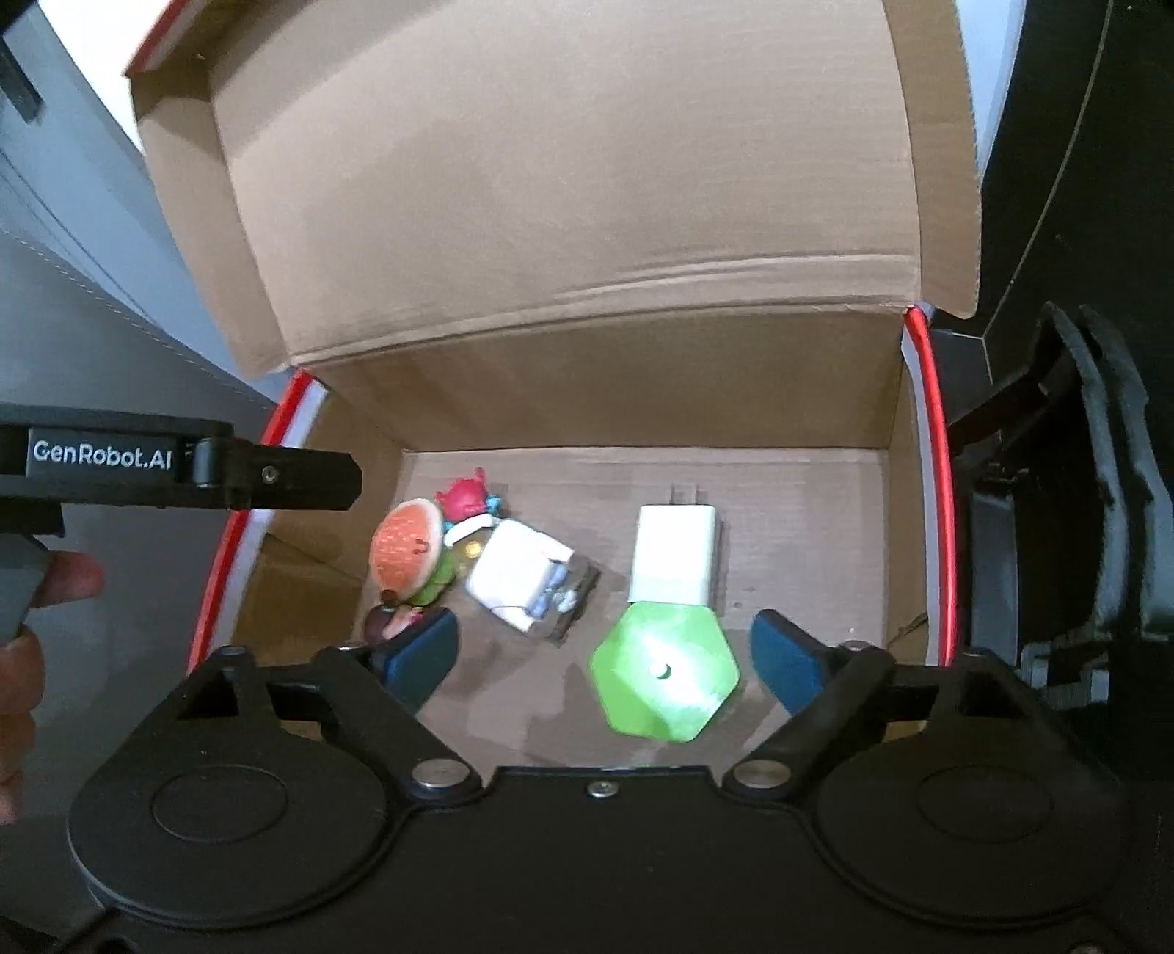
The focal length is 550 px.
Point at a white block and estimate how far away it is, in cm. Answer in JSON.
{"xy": [525, 577], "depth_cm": 24.1}
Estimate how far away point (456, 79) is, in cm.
15.3
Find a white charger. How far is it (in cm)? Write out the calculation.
Pixel: (676, 562)
Edge pixels: (634, 552), (717, 556)
Size in the image = sqrt((717 - 634)^2 + (556 - 552)^2) = 83 px
True size: about 3.9 cm
Depth = focal length * true size / size in the image = 550 * 3.9 / 83 = 25.8 cm
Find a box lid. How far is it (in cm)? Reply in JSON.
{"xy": [573, 169], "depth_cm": 16.5}
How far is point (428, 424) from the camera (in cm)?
31.7
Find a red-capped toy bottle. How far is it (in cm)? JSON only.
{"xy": [467, 514], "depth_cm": 29.1}
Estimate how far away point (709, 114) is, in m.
0.14
